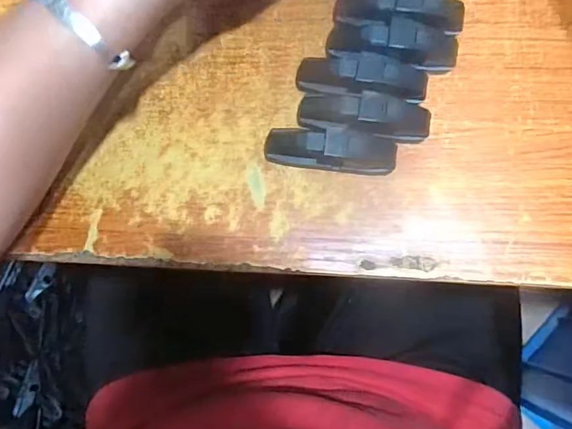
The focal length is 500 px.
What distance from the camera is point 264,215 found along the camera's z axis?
29.9cm

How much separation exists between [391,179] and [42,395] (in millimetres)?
578

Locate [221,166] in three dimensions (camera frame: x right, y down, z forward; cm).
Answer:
(-3.9, -2.9, 30.4)

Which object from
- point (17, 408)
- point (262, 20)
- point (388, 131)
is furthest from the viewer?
point (17, 408)

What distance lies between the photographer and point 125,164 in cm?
30.6

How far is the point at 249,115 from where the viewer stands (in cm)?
30.9

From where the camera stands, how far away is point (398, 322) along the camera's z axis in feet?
1.567

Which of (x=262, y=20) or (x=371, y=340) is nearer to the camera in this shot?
(x=262, y=20)

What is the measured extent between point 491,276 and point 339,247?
8.7 cm

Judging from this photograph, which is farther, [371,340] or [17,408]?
[17,408]

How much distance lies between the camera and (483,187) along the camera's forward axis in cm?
29.4

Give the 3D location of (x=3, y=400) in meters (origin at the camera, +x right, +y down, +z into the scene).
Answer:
(-0.368, 0.242, 0.635)

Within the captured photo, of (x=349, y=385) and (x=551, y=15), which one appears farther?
(x=349, y=385)

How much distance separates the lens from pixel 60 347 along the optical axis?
0.645 metres

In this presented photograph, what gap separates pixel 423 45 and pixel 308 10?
0.254 ft

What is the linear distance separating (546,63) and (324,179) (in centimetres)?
14.8

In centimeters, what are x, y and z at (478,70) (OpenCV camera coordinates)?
(11.5, -8.6, 30.7)

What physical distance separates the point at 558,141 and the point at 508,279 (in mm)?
86

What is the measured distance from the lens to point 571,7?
312mm

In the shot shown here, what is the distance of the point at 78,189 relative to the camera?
30.5 centimetres

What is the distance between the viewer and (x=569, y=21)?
0.311 m

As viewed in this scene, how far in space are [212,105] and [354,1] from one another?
0.104 metres

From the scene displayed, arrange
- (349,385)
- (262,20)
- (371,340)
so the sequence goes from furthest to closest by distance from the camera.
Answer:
(371,340) > (349,385) > (262,20)
